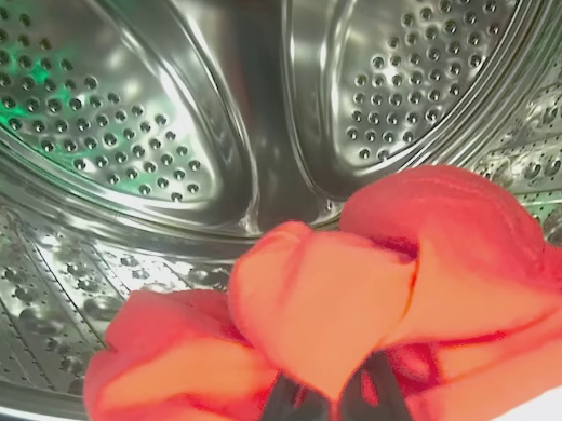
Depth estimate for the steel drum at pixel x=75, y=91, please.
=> About 43.0 cm.
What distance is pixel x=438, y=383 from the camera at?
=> About 9.5 cm.
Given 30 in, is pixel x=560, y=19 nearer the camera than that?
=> Yes.
